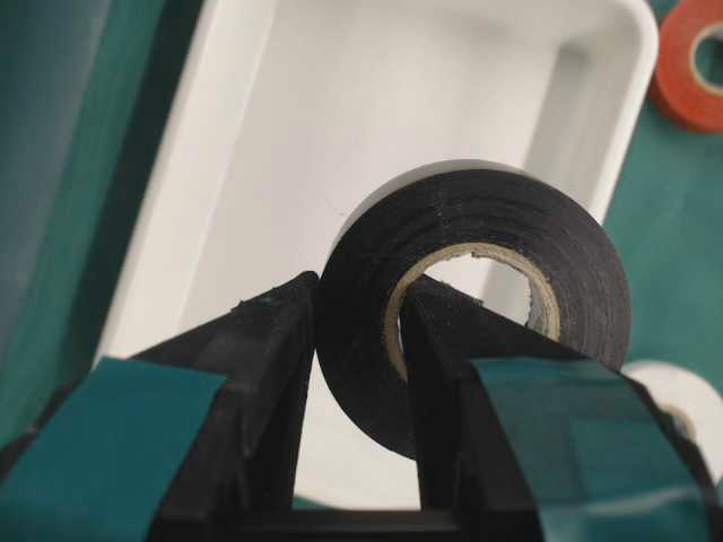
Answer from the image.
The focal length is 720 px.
[INFO] camera distance the surface at x=652, y=42 minus the surface at x=504, y=202: 21.2 centimetres
[INFO] the surface at x=233, y=509 depth (from camera): 8.7 centimetres
[INFO] the surface at x=627, y=462 range from camera: 7.7 centimetres
[INFO] larger camera distance the surface at x=589, y=459 or the surface at x=363, y=287: The surface at x=363, y=287
